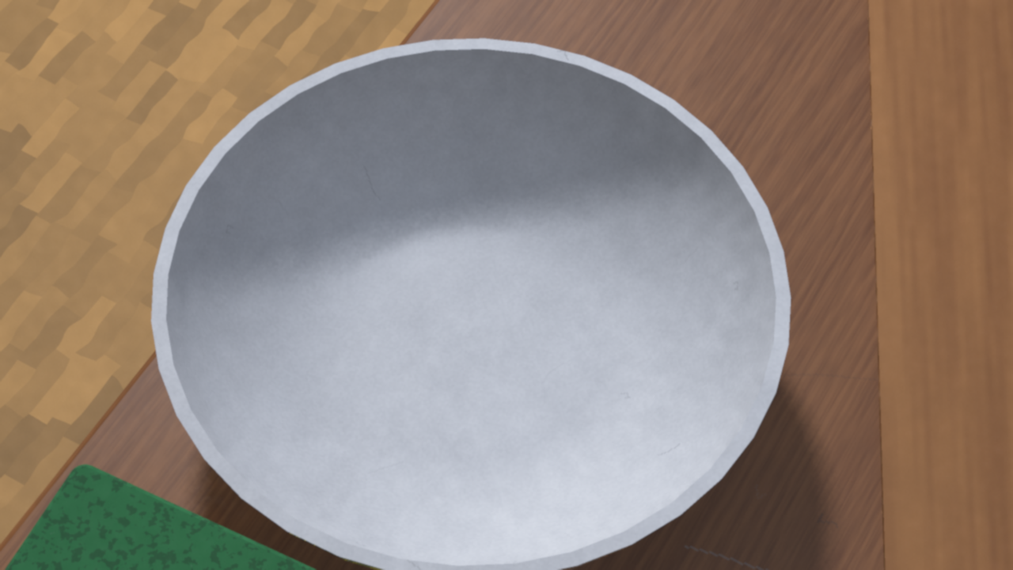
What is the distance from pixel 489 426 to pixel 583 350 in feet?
0.092

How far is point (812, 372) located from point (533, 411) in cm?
6.3

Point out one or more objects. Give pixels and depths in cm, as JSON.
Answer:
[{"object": "bowl", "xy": [471, 308], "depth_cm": 43.4}]

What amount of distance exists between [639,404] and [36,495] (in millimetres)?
905

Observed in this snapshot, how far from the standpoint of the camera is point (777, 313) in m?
0.402

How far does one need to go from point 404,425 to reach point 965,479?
0.391 feet

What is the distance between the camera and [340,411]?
0.419 metres

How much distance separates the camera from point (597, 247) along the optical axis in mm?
441

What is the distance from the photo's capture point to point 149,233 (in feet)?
4.478

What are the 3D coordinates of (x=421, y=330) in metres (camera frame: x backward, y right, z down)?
(-0.431, -0.019, 0.010)

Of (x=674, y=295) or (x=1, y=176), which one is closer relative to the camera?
(x=674, y=295)

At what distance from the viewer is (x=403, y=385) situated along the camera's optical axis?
423mm

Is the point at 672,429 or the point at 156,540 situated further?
the point at 672,429

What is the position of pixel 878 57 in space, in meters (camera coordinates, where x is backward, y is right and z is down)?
(-0.477, 0.090, -0.055)

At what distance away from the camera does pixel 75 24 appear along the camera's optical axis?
1.464m

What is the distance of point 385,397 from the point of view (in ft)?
1.382

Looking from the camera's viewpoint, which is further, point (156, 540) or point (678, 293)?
point (678, 293)

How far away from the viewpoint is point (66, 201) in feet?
4.522
